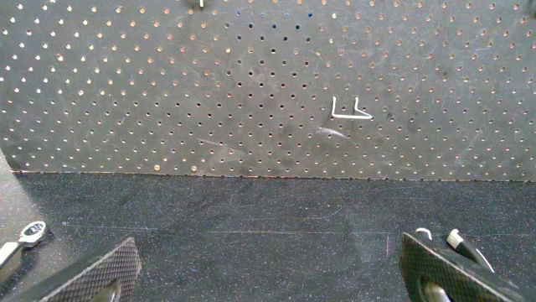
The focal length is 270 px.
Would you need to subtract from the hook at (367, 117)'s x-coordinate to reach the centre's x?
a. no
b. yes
b. yes
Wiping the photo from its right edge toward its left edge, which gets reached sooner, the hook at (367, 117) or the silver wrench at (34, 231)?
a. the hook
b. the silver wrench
a. the hook
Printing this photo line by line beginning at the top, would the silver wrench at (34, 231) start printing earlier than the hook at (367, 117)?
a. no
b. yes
a. no
